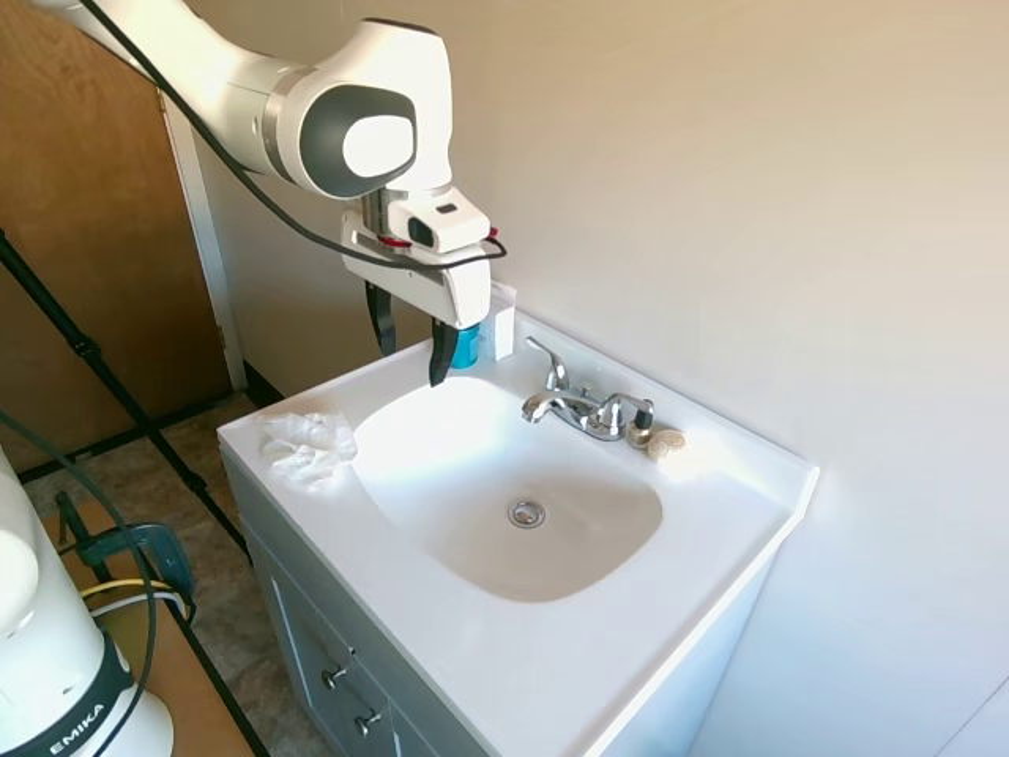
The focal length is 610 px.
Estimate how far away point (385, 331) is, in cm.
71.4
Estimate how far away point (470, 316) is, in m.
0.593
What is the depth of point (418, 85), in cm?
51.1
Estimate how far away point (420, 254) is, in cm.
57.9
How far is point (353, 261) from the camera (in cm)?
67.9
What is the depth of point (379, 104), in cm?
46.9
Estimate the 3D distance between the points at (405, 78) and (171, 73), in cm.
17.4
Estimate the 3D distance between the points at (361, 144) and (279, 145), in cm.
6.4
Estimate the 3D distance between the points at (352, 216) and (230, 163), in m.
0.137
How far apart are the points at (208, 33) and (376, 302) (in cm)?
29.6
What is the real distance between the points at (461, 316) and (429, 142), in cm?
15.7
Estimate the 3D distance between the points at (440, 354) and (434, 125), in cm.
22.8
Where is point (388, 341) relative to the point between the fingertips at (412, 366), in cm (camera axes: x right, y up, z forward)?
-2.9, 3.0, 1.1
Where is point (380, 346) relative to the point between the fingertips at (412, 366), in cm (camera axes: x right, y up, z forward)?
-3.9, 2.4, 1.0
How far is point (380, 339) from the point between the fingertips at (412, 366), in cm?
4.9
